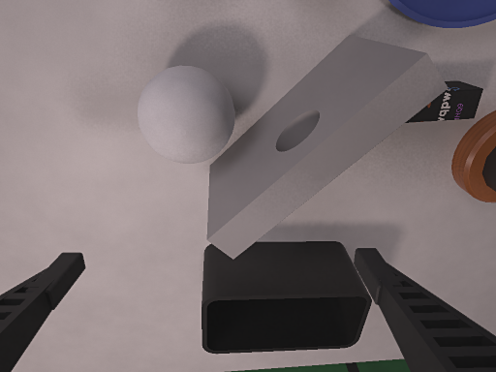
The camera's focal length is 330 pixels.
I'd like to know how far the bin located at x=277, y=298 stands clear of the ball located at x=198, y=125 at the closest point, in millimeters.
108 millimetres

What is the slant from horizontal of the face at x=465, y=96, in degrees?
1°

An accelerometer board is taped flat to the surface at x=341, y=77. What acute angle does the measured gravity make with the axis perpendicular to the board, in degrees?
90°

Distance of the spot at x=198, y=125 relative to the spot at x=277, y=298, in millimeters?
236 millimetres

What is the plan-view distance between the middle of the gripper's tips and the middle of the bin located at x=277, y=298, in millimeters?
174 millimetres

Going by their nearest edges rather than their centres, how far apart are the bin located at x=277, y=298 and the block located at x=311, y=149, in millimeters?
70 millimetres

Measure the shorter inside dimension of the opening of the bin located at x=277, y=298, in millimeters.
66 millimetres

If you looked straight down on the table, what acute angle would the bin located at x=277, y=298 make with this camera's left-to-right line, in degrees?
3°

